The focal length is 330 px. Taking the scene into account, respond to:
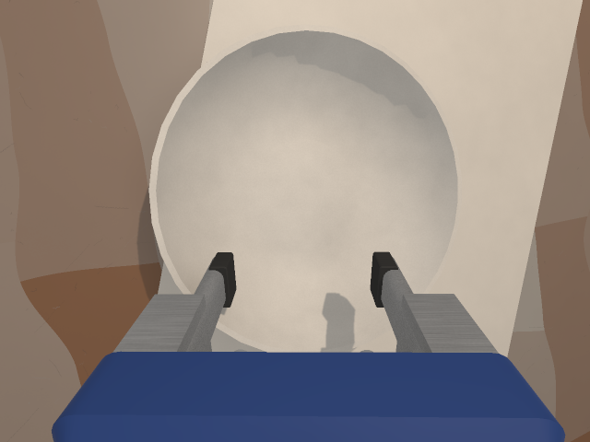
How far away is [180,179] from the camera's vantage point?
170mm

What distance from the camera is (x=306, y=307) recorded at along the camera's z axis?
0.666 ft

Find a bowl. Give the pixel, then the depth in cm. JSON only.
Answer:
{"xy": [305, 184], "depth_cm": 21.1}

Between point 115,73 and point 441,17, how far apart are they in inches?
8.54

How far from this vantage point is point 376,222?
223 mm

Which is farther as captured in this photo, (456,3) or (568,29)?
(568,29)

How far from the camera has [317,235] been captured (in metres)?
0.21

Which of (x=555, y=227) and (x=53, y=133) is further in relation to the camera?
(x=555, y=227)

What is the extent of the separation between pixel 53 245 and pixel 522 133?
1.085 ft

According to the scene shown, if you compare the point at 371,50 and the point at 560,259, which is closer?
the point at 371,50

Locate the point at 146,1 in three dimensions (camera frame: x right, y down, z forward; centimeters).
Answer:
(-8.2, -12.2, 18.3)

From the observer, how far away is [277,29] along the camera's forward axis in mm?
163

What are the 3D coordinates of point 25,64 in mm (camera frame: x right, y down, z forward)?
(-139, -80, 170)

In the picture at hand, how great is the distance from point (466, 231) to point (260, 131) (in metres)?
0.17

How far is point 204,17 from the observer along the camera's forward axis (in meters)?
0.19

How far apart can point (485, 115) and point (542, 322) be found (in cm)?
18.4

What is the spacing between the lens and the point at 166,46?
0.19 m

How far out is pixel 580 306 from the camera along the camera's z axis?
0.968ft
